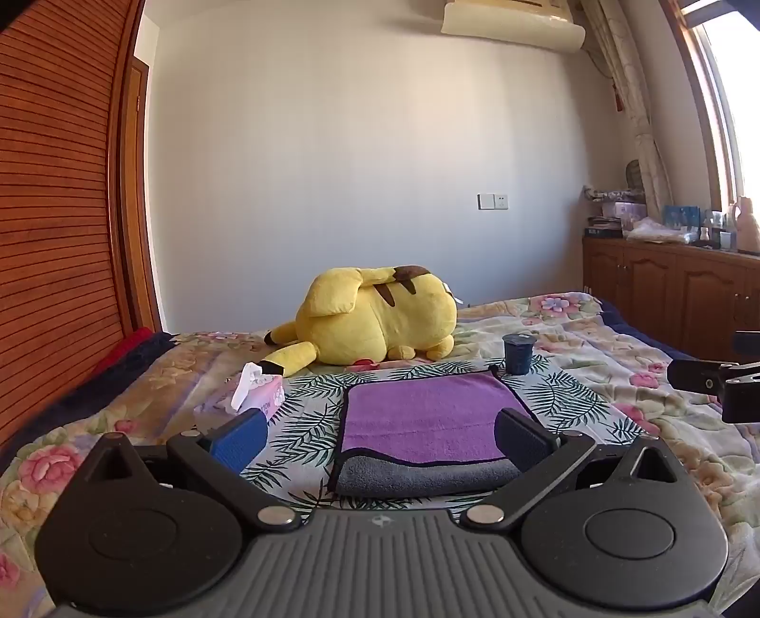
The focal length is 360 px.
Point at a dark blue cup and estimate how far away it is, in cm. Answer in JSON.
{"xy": [519, 353], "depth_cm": 61.6}
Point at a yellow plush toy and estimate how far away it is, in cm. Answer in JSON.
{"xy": [375, 319], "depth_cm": 78.8}
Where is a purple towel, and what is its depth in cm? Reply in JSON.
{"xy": [428, 414], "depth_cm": 51.3}
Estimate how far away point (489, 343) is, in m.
0.849
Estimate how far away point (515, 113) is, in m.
1.575
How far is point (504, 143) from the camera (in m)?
1.624
